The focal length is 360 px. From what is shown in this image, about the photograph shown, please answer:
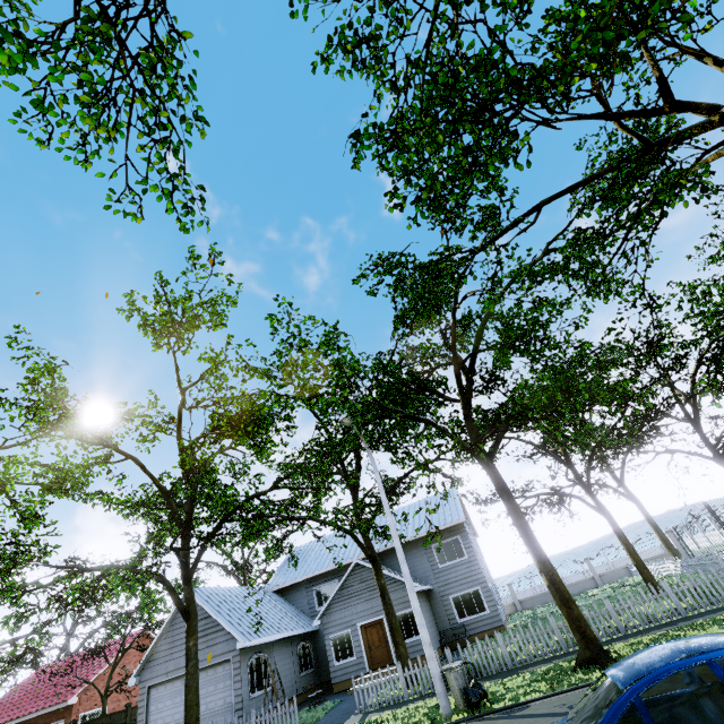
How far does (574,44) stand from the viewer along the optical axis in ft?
9.91

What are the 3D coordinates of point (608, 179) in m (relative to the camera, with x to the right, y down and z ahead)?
(8.97, -6.66, 13.20)

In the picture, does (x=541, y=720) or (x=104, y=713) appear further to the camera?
(x=104, y=713)

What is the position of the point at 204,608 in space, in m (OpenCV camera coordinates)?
(-8.35, 13.02, 19.16)

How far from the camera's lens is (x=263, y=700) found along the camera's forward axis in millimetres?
17844

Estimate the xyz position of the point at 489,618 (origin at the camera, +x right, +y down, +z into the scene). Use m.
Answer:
(7.54, 15.18, 21.45)

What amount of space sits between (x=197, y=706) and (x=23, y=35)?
744 inches

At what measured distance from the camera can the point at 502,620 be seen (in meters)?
21.5

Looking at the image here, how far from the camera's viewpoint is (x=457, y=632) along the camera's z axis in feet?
70.9

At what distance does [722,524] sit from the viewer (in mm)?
28562

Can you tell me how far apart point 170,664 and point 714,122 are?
2817 cm

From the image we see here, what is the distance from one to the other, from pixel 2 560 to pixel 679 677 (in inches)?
871

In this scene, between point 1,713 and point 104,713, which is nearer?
point 104,713

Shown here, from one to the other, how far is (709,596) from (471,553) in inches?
513

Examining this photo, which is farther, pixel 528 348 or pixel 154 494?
pixel 154 494

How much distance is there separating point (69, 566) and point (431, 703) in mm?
15045

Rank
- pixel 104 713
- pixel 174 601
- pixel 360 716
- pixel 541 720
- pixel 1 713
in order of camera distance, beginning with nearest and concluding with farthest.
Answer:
pixel 541 720
pixel 360 716
pixel 174 601
pixel 104 713
pixel 1 713

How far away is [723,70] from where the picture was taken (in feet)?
20.4

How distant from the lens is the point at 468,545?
77.5 feet

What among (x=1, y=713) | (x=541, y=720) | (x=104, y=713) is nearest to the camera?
(x=541, y=720)

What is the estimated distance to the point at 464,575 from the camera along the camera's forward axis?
75.2ft

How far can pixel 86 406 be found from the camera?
595 inches

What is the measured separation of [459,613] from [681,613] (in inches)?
515
